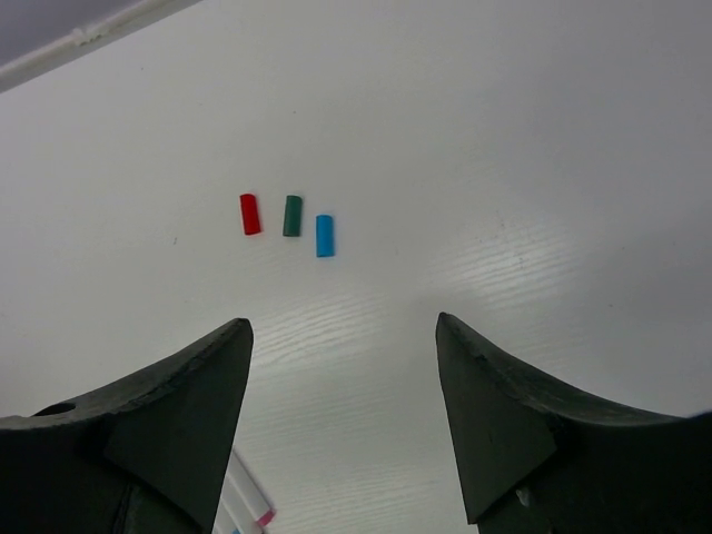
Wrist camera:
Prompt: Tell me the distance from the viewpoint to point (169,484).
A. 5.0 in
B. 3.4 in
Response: B.

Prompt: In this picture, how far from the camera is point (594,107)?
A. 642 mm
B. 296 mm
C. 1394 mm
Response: B.

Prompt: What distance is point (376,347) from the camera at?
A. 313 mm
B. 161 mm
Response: A.

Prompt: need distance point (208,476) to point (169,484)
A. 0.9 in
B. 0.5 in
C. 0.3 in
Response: A.

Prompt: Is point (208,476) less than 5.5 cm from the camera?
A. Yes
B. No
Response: B.

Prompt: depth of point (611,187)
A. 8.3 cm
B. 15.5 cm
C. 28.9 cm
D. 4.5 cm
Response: C.

